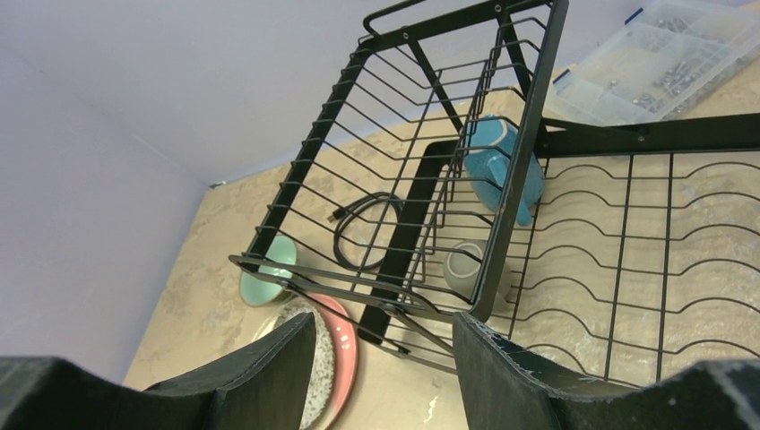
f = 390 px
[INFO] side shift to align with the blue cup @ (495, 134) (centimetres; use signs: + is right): 11.8
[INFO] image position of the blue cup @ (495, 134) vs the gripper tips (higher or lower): higher
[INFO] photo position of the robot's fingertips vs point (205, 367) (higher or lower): higher
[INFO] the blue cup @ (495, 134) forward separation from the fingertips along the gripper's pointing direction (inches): 10.7
